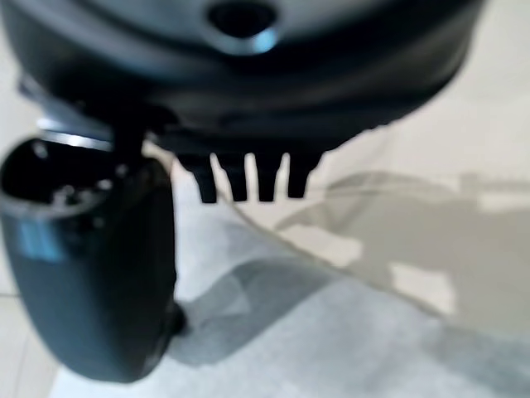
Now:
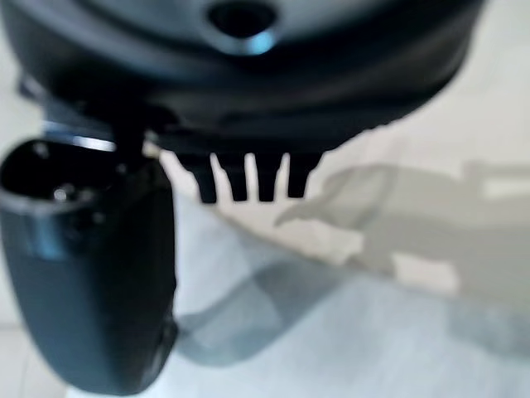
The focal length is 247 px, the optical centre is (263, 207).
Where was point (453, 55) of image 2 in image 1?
on the gripper
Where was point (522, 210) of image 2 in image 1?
out of view
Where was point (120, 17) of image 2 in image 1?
on the gripper
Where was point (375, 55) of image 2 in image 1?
on the gripper
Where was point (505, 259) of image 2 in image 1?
out of view
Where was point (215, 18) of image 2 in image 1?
on the gripper
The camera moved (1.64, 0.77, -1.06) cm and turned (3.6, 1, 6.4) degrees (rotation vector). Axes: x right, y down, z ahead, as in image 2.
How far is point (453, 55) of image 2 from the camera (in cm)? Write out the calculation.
In image 1: it moves with the camera, so can't triangulate
Depth by eye ≈ 5.0 cm
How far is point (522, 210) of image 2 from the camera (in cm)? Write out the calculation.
In image 1: out of view, so can't triangulate
Depth by eye ≈ 14.4 cm
